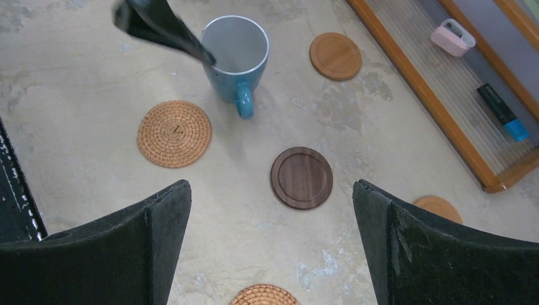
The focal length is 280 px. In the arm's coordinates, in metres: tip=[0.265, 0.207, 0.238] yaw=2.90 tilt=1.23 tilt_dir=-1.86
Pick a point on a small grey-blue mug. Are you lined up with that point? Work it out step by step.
Small grey-blue mug: pixel (234, 39)
Spot straight below the gripper: (250, 223)
Error right in the picture ≈ -0.030 m
Error up in the picture ≈ 0.226 m
Picture right, in the arm's axes = (cos(yaw), sin(yaw)) = (cos(2.90), sin(2.90)) = (-0.971, 0.239)
Picture up, in the arm's axes = (-sin(yaw), cos(yaw)) = (-0.239, -0.971)
Move = error right × picture right + error up × picture up = -0.030 × (-0.971, 0.239) + 0.226 × (-0.239, -0.971) = (-0.025, -0.227) m
Goal = tip + move = (0.265, 0.207) + (-0.025, -0.227) = (0.240, -0.020) m
Distance to move = √((-0.025)² + (-0.227)²) = 0.228 m
Lined up (within 0.02 m)? 0.228 ≥ 0.02, so no
